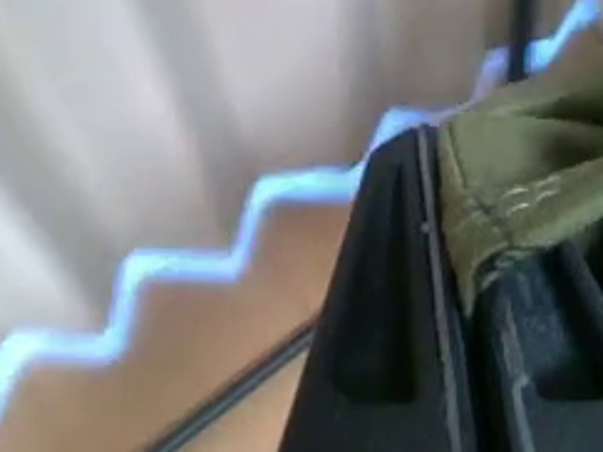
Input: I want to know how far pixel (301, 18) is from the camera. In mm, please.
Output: About 819 mm.
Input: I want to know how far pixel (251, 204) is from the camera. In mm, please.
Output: About 1008 mm.
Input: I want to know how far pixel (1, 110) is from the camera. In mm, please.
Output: About 712 mm.
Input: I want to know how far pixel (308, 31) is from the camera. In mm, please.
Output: About 833 mm.
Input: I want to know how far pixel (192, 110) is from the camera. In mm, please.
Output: About 811 mm.
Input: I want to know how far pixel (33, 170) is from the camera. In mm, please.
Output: About 762 mm.
